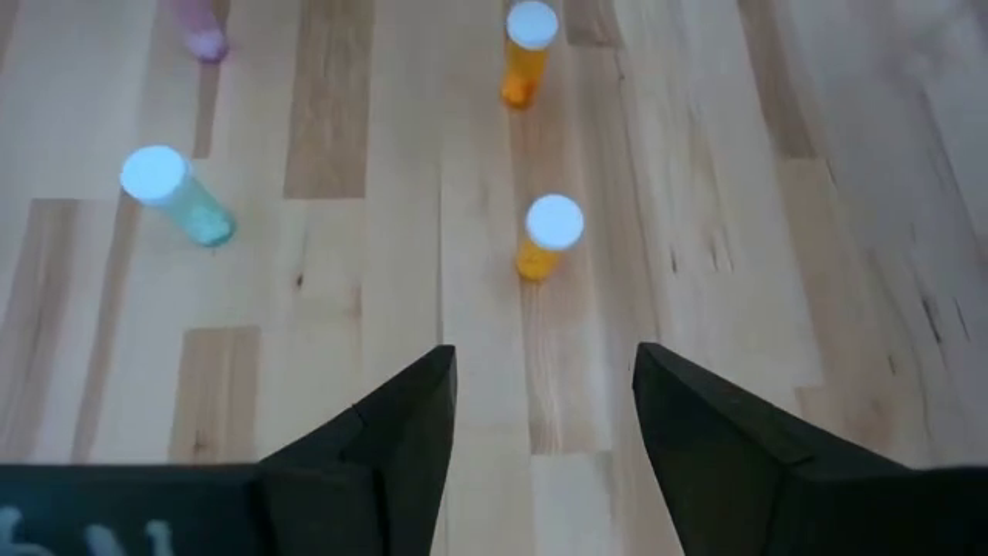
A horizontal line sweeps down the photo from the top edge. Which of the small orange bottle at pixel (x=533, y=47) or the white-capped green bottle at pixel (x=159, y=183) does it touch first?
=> the small orange bottle
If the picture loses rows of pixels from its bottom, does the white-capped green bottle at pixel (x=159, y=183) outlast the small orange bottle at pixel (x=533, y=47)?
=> no
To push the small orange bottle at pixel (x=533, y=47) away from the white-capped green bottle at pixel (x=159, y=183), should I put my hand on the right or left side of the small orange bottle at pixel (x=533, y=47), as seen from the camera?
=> left
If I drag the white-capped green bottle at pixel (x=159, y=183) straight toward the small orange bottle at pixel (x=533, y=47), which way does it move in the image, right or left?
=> right
